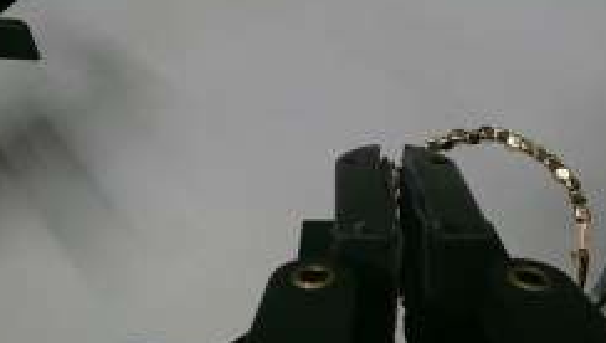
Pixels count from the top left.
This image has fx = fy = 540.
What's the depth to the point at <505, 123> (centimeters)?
That's 27.8 centimeters.
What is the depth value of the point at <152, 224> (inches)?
13.0 inches.
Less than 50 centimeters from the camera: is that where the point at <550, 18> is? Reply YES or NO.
YES
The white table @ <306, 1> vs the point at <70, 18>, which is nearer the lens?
The white table @ <306, 1> is nearer.
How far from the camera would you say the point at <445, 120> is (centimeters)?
Estimated at 29.2 centimeters.
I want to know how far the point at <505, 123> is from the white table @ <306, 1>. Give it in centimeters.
Roughly 16.8 centimeters in a straight line.
